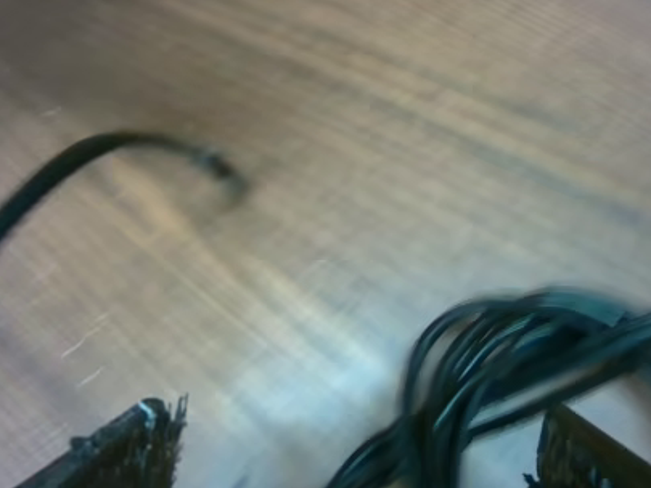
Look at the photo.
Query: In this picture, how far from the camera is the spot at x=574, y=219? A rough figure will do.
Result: The depth is 19 centimetres.
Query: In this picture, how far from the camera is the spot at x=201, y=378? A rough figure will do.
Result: The depth is 18 centimetres.
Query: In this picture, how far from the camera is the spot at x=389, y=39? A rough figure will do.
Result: The depth is 23 centimetres.
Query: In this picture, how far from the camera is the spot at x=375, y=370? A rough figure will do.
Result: The depth is 18 centimetres.
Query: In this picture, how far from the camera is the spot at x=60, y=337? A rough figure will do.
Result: The depth is 19 centimetres.
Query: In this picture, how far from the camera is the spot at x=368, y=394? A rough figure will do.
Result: The depth is 17 centimetres.
